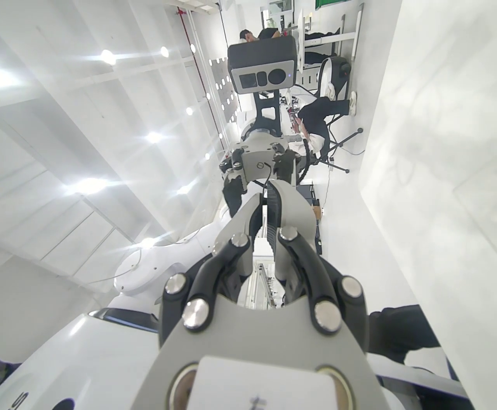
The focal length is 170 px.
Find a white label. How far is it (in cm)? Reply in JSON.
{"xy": [225, 383], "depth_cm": 4.5}
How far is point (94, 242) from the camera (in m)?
3.572
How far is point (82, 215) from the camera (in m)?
3.428
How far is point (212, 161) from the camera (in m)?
6.106
